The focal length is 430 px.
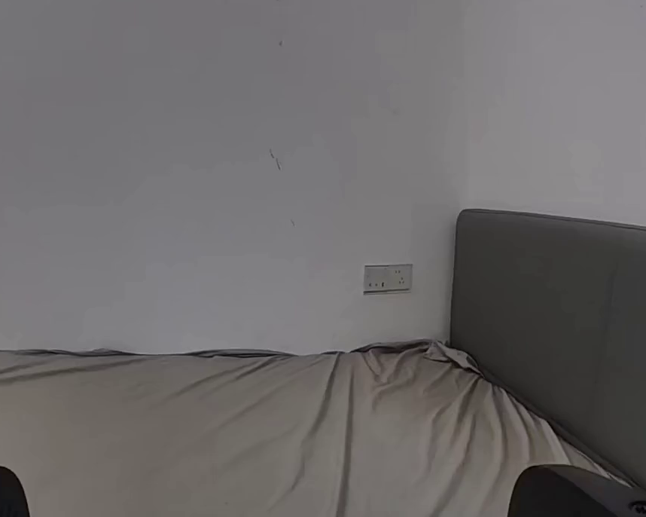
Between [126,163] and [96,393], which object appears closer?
[96,393]

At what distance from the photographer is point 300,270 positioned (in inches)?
56.20

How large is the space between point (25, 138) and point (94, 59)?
14.00 inches

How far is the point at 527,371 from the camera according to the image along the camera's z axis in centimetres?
106.9

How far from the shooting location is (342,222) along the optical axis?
143.1 cm

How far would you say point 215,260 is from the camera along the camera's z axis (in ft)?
4.480

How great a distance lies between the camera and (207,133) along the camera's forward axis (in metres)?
1.297

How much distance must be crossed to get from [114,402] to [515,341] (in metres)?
1.116

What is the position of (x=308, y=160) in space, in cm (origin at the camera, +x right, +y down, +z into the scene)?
(-4.4, -31.8, 137.6)

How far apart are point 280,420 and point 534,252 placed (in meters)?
0.782

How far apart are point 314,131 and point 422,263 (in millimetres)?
591

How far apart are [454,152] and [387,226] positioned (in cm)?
36.6

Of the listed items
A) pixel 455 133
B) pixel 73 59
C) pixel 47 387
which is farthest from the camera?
pixel 455 133

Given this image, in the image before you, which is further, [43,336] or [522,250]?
[43,336]

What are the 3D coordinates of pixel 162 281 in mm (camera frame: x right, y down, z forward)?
(-528, 75, 1339)

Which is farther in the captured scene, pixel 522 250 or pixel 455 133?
pixel 455 133

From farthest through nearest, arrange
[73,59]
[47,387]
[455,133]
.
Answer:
[455,133] > [73,59] > [47,387]

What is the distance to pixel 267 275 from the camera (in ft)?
4.620

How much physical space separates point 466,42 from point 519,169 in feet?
1.834

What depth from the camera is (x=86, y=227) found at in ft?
4.133

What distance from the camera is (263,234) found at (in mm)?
1383

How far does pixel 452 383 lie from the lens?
122.6cm

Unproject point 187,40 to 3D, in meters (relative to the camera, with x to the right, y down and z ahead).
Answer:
(-0.424, -0.718, 1.235)
